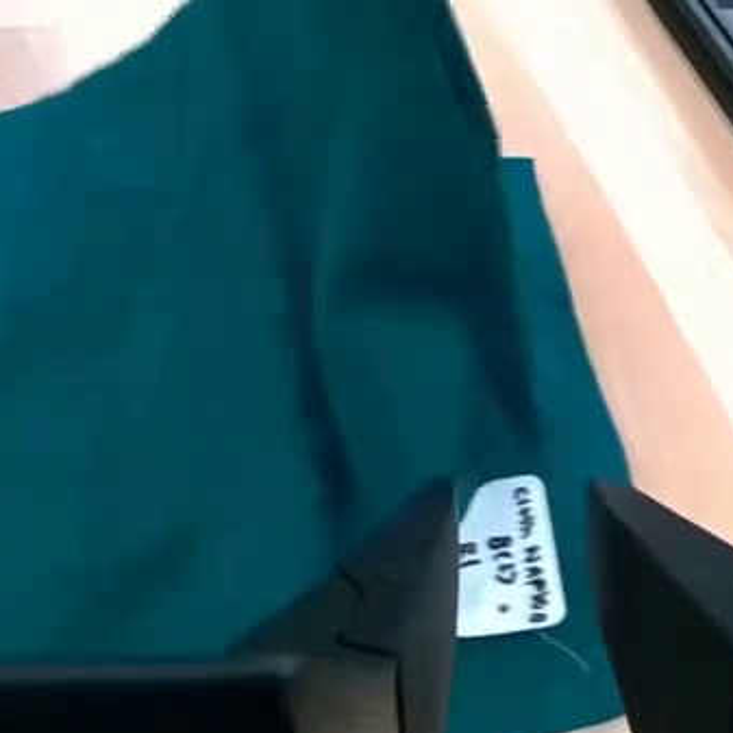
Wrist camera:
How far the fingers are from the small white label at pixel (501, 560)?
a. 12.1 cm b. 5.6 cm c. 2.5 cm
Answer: a
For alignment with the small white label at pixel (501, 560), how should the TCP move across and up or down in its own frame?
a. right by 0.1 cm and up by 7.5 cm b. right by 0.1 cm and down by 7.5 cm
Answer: b
